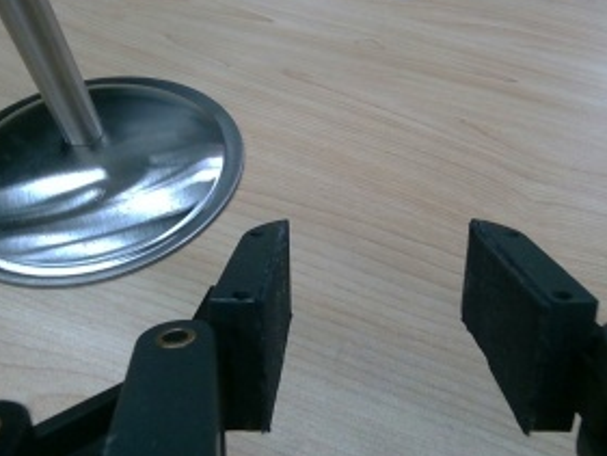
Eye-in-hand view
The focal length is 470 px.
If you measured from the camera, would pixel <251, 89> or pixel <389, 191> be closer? Pixel <389, 191>
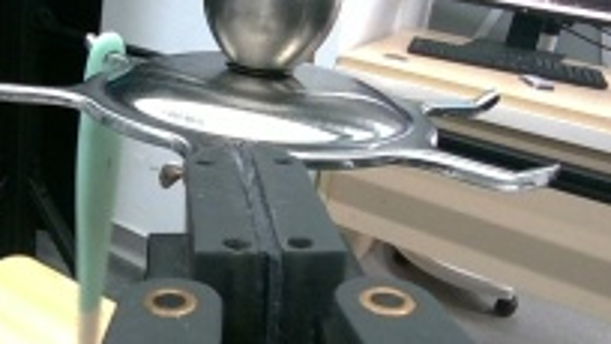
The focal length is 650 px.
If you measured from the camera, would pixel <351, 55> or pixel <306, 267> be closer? Pixel <306, 267>
